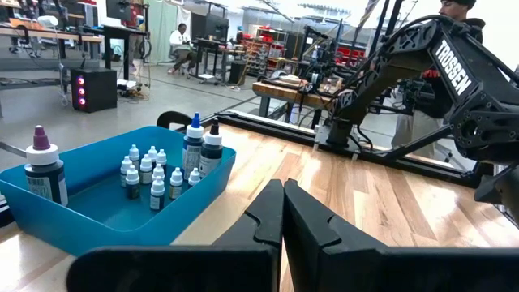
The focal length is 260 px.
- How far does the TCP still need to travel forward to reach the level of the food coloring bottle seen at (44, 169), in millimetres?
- 167 millimetres
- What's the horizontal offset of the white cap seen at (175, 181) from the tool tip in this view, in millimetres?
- 143 millimetres to the left
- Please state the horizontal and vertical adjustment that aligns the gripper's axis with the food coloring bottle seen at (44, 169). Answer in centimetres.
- 25.3 centimetres to the left, 6.5 centimetres down
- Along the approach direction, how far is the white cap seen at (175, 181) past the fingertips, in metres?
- 0.265 metres
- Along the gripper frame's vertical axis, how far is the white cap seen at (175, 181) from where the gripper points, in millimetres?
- 130 millimetres down
